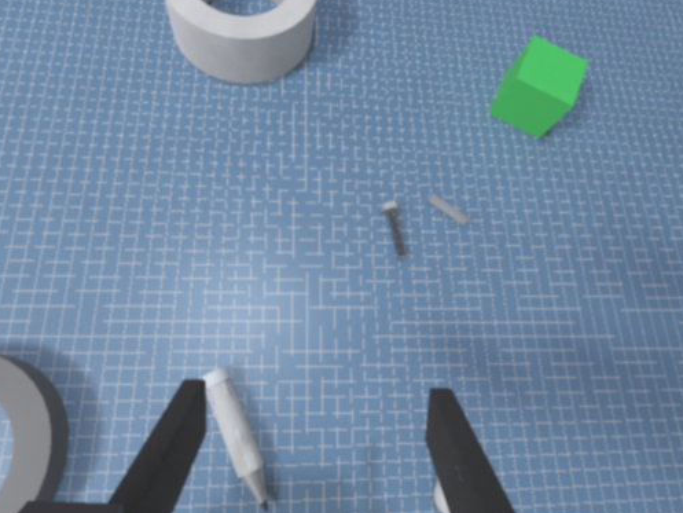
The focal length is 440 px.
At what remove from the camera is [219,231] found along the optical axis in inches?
12.31

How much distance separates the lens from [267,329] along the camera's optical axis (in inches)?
11.77

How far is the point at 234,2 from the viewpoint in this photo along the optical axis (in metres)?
0.373

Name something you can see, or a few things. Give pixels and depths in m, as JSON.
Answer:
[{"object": "block", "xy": [539, 87], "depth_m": 0.337}, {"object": "bolt", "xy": [395, 226], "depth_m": 0.326}, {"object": "marker", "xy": [237, 432], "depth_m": 0.263}]

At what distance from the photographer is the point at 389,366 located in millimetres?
306

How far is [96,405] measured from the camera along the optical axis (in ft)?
0.882

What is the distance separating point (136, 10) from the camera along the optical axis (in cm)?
35.4

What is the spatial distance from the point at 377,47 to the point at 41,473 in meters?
0.383

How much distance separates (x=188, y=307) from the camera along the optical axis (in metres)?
0.294

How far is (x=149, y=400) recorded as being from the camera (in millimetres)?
275

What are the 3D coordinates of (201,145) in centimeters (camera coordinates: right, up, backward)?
(-10.6, 8.4, -32.9)

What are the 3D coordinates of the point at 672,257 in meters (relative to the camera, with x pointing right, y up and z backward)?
(0.267, -0.001, -0.369)
